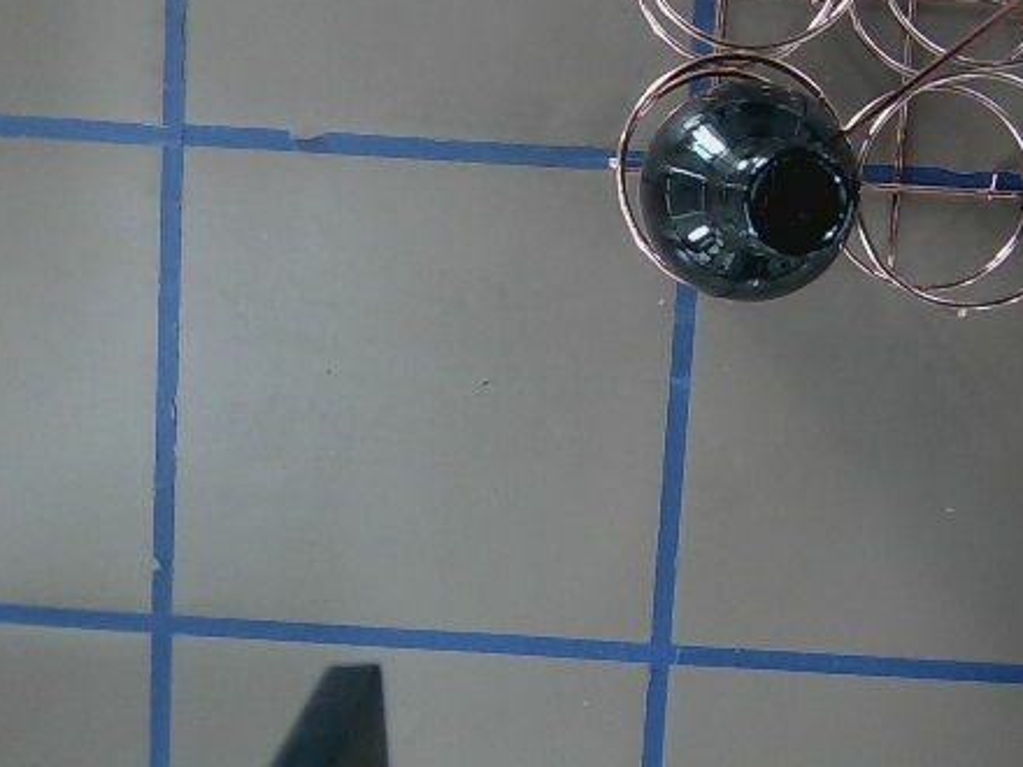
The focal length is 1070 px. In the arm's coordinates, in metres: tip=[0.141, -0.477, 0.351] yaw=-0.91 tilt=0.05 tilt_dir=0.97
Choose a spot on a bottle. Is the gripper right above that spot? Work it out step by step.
Bottle: pixel (747, 168)
Spot straight below the gripper: (664, 368)
Error right in the image ≈ 0.016 m
Error up in the image ≈ 0.081 m
Image right, in the arm's axes = (cos(yaw), sin(yaw)) = (cos(-0.91), sin(-0.91)) = (0.614, -0.790)
Image up, in the arm's axes = (-sin(yaw), cos(yaw)) = (0.790, 0.614)
Move = error right * image right + error up * image up = 0.016 * (0.614, -0.790) + 0.081 * (0.790, 0.614) = (0.074, 0.037) m
Target = tip + move = (0.141, -0.477) + (0.074, 0.037) = (0.215, -0.440) m
Length of the move = sqrt(0.074^2 + 0.037^2) = 0.083 m
Lined up (within 0.02 m)? 0.083 >= 0.02, so no
